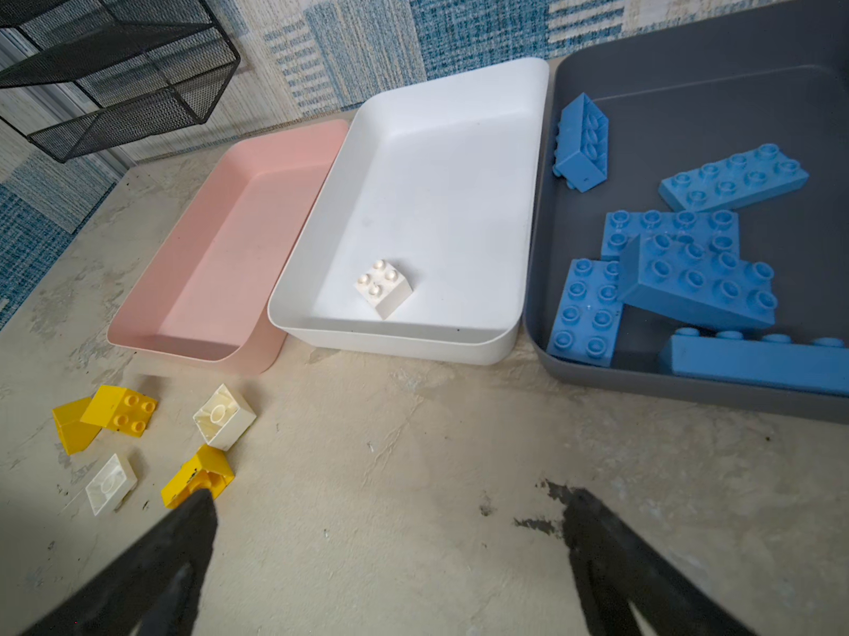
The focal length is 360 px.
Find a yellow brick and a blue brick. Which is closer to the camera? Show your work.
Yellow brick: at (76, 433), depth ~ 32.0 cm
Blue brick: at (734, 182), depth ~ 21.4 cm
Comparison: 21.4 < 32.0
Closer: blue brick
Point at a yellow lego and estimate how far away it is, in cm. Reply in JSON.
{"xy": [119, 409], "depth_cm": 29.6}
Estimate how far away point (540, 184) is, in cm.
23.5
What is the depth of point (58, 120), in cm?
62.5
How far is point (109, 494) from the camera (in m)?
0.282
